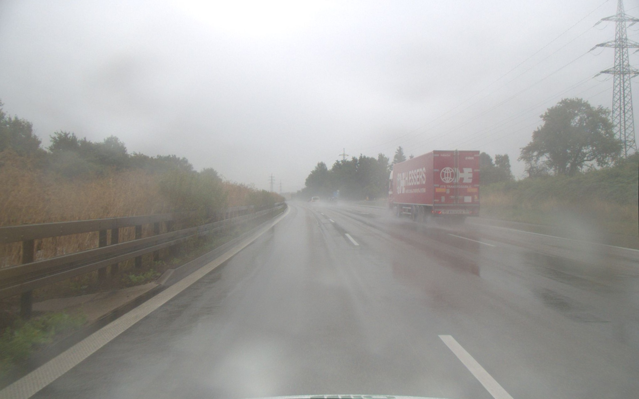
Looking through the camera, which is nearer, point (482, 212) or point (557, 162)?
point (482, 212)

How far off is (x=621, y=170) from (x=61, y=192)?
36.3 meters

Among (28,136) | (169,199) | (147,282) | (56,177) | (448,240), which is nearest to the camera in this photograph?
(56,177)

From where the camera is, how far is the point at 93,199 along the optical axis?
972 cm

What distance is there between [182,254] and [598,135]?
7364 cm

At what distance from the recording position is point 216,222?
1779 centimetres

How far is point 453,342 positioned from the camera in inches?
229

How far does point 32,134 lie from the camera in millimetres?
61715

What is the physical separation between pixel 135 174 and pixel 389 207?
17.7m

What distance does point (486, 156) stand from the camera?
28576 millimetres

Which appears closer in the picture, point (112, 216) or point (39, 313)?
point (39, 313)

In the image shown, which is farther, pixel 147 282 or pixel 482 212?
pixel 482 212

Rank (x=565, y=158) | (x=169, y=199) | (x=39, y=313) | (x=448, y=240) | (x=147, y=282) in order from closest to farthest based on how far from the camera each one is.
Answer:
(x=39, y=313), (x=147, y=282), (x=169, y=199), (x=448, y=240), (x=565, y=158)

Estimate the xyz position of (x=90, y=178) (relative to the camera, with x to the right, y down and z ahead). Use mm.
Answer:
(-4714, -352, 10810)

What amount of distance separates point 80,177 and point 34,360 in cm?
607

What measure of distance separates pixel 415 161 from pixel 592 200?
13.7m

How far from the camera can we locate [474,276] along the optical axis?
28600 millimetres

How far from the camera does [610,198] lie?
33239 millimetres

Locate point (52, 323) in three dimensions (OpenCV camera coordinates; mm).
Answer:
(-3094, 1376, 6114)

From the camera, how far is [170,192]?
13800 mm

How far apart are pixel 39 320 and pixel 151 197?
5712 mm

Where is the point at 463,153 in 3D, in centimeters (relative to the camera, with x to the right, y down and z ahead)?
(739, -220, 2865)

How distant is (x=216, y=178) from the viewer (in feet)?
60.2
